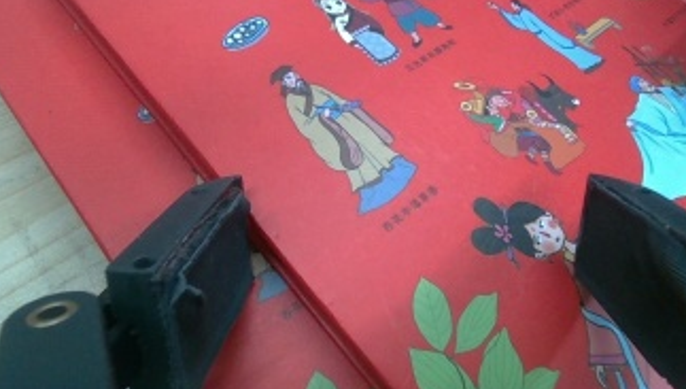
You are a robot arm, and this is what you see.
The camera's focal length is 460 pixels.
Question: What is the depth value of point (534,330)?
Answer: From where the picture was taken, point (534,330) is about 8.6cm away.

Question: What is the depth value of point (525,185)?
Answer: From where the picture was taken, point (525,185) is about 10.1cm away.

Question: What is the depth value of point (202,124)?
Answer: From where the picture was taken, point (202,124) is about 10.1cm away.

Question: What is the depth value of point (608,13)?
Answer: From where the picture was taken, point (608,13) is about 14.4cm away.

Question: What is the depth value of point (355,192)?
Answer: From where the picture was taken, point (355,192) is about 9.6cm away.

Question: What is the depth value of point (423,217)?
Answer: From where the picture was taken, point (423,217) is about 9.5cm away.

